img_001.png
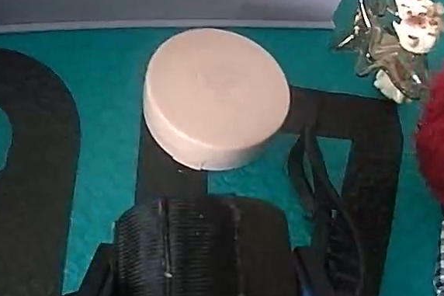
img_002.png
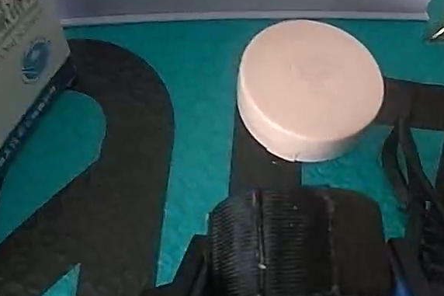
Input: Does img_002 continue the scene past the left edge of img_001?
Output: yes
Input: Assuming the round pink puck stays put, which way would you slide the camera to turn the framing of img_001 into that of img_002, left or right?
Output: left
